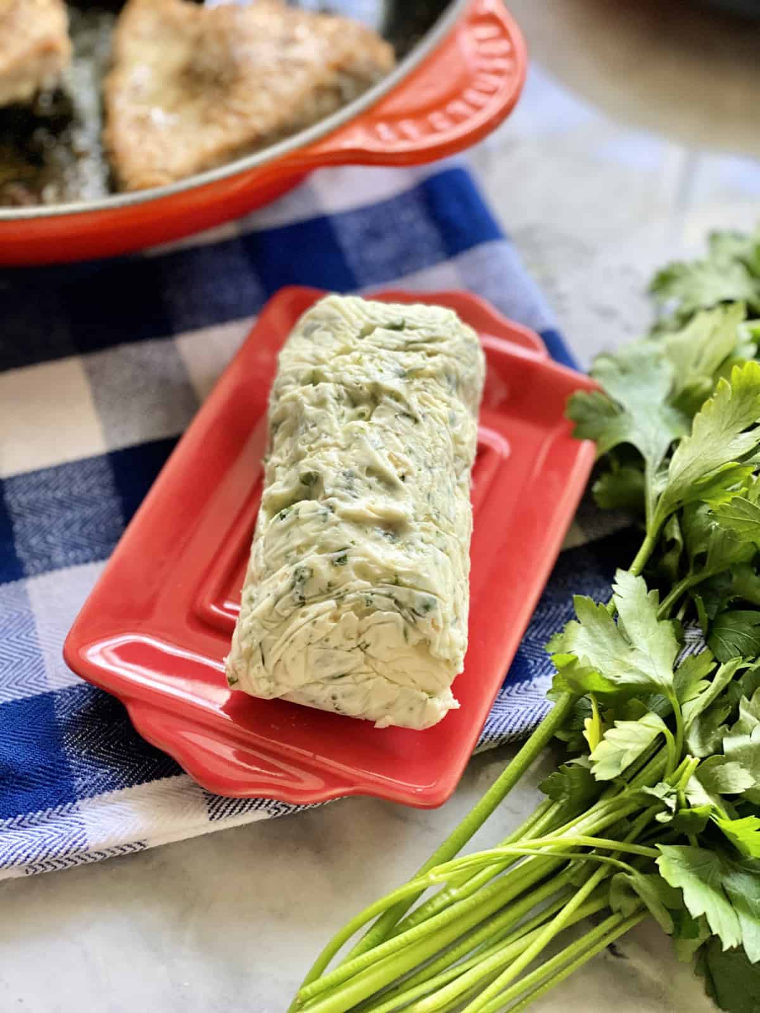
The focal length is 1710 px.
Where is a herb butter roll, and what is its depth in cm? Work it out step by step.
Location: (366, 515)
Edge pixels: (342, 712), (387, 305)
Size in pixels = sqrt((387 - 342)**2 + (712 - 305)**2) = 409 px
True size ~ 9.8 cm
Depth = focal length * true size / size in pixels = 1710 * 9.8 / 409 = 41.0 cm
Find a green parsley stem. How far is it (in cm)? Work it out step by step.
Location: (466, 825)
Edge pixels: (306, 982), (574, 697)
Size in pixels = sqrt((574 - 306)**2 + (982 - 697)**2) = 391 px
True size ~ 9.3 cm
Depth = focal length * true size / size in pixels = 1710 * 9.3 / 391 = 40.7 cm
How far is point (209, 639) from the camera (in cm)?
43.5
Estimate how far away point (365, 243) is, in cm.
54.9
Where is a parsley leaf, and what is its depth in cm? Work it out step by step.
Location: (629, 411)
Edge pixels: (631, 344), (648, 515)
Size in pixels = sqrt((648 - 631)**2 + (515 - 344)**2) = 172 px
True size ~ 4.6 cm
Depth = focal length * true size / size in pixels = 1710 * 4.6 / 172 = 45.7 cm
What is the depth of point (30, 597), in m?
0.457
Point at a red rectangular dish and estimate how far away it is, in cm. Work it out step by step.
Location: (210, 551)
Edge pixels: (133, 722), (591, 381)
Size in pixels = sqrt((591 - 133)**2 + (722 - 381)**2) = 571 px
True size ~ 14.7 cm
Depth = focal length * true size / size in pixels = 1710 * 14.7 / 571 = 44.0 cm
